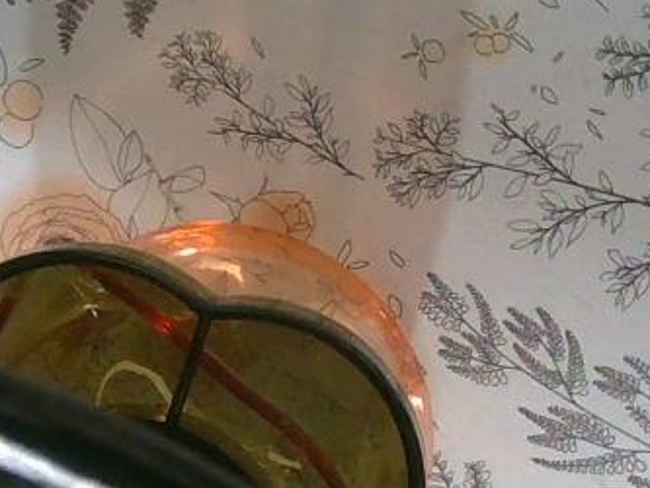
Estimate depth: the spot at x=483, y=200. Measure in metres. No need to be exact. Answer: Roughly 0.19 metres.
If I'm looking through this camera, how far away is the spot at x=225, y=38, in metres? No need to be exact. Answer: Roughly 0.19 metres.
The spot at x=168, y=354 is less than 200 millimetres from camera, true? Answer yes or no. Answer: Yes.
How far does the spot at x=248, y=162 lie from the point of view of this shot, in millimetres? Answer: Roughly 194 millimetres.
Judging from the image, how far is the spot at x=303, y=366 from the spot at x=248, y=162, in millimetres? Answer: Roughly 99 millimetres.
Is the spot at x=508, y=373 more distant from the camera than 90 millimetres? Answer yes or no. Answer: Yes.
